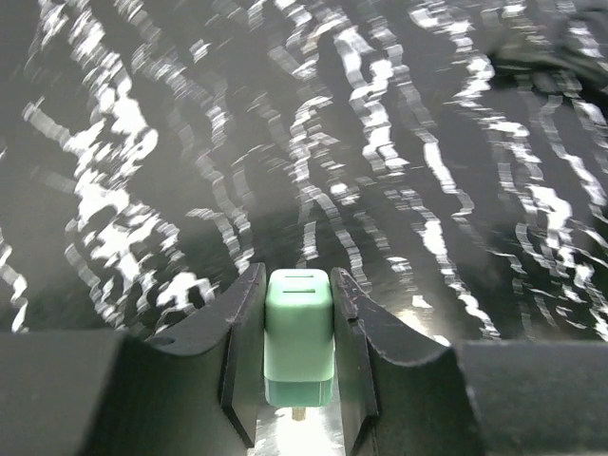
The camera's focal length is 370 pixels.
The depth of the spot at 316,252 is 27.0 cm.
The spot at 455,337 lies at roughly 27.0 cm from the camera.
From the lens, the spot at 496,157 is about 33.1 cm away.
From the viewpoint of this photo, the spot at 9,219 is 23.6 cm away.
